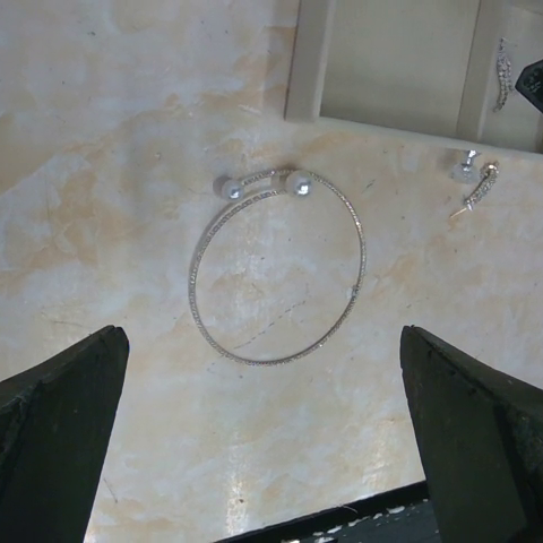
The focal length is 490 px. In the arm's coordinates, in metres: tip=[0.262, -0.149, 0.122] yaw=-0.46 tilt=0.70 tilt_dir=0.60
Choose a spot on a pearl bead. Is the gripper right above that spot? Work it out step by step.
Pearl bead: pixel (300, 178)
Going straight down, the gripper lands at: (176, 255)
Error right in the image ≈ 0.063 m
Error up in the image ≈ 0.037 m
Image right, in the arm's axes = (cos(yaw), sin(yaw)) = (cos(-0.46), sin(-0.46)) = (0.896, -0.444)
Image up, in the arm's axes = (-sin(yaw), cos(yaw)) = (0.444, 0.896)
Move = error right × image right + error up × image up = 0.063 × (0.896, -0.444) + 0.037 × (0.444, 0.896) = (0.073, 0.005) m
Target = tip + move = (0.262, -0.149) + (0.073, 0.005) = (0.335, -0.144) m
Distance to move = √(0.073² + 0.005²) = 0.073 m
Lined up (within 0.02 m)? 0.073 ≥ 0.02, so no
